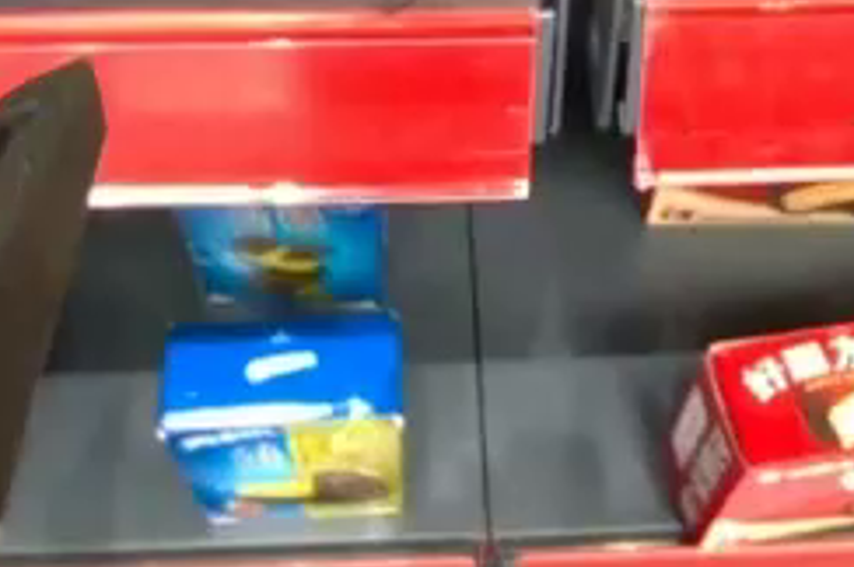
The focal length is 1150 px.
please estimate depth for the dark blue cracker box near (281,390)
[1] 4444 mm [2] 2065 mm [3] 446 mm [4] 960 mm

3

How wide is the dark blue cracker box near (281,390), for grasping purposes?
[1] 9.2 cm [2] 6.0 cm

1

